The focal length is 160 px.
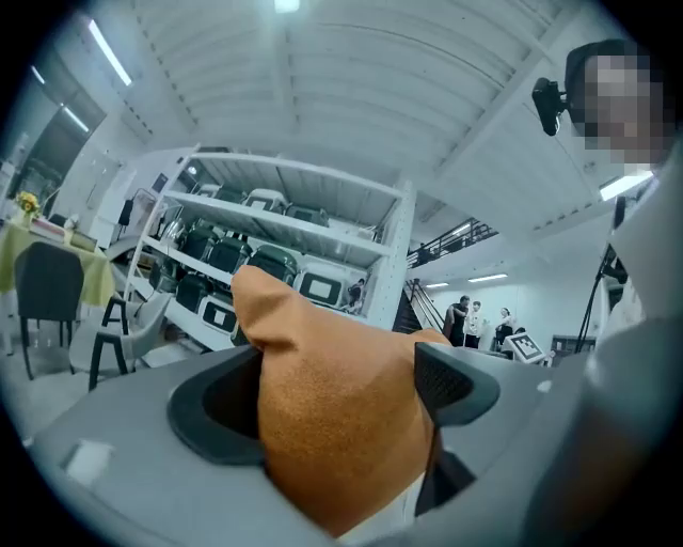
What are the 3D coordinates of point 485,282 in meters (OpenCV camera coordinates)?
(4.008, 0.398, 3.707)

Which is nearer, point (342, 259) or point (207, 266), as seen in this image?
point (207, 266)

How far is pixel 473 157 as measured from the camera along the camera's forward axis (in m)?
1.263

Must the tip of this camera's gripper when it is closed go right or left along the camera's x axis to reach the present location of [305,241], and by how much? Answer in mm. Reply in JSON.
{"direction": "left", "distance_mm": 305}

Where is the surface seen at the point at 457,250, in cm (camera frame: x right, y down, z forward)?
(317.9, -50.8, 396.2)

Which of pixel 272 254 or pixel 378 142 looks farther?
pixel 378 142

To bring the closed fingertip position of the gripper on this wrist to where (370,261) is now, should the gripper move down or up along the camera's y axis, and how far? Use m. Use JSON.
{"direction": "up", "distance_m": 0.110}

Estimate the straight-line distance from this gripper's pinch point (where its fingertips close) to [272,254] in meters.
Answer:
0.941

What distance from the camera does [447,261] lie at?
4.200m

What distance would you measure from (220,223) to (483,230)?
5.093 meters

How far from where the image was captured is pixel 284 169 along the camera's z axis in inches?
40.86

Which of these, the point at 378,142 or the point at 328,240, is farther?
the point at 378,142

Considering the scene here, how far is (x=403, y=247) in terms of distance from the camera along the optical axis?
1.378 meters

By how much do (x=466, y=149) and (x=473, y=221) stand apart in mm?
3347

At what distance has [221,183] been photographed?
1.383 metres

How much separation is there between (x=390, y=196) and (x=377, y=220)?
1.253 feet

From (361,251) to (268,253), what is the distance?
58.9 cm

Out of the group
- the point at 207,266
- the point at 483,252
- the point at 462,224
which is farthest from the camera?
the point at 462,224

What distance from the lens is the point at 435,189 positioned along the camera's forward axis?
1707 mm

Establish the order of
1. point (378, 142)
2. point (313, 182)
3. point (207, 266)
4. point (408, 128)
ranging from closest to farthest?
point (207, 266), point (313, 182), point (408, 128), point (378, 142)

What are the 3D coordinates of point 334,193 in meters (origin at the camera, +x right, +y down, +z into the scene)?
(-0.073, -0.588, 1.197)

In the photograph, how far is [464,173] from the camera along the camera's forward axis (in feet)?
4.944

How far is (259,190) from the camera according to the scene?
1068 mm

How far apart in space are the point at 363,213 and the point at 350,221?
0.236 m

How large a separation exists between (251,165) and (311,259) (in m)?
0.960

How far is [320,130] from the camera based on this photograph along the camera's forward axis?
1.591m

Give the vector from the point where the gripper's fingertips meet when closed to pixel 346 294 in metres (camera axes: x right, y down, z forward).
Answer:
(0.007, 0.103, 0.858)
